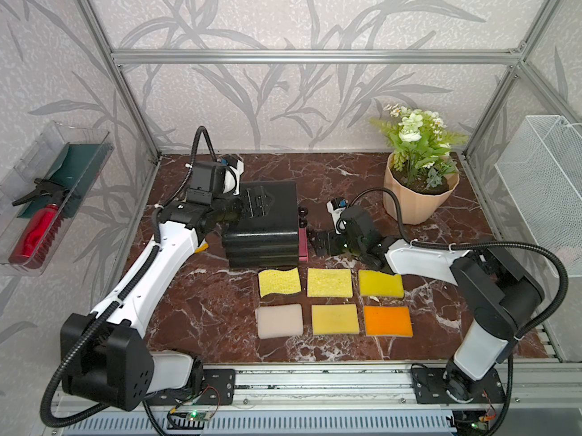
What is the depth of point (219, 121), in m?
1.172
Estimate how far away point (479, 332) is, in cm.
54.9
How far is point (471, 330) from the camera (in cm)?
57.1
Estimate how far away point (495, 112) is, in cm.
109.2
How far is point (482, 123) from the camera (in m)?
1.143
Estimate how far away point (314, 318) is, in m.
0.838
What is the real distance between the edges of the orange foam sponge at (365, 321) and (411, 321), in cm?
11.8
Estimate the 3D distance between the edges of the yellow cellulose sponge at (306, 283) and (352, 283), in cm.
12.3
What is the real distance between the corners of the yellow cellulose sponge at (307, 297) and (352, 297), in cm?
11.9
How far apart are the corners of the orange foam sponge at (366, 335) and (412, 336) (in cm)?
11.1
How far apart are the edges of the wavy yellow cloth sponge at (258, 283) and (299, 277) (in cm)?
11.1
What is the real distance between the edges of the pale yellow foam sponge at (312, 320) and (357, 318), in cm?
11.6
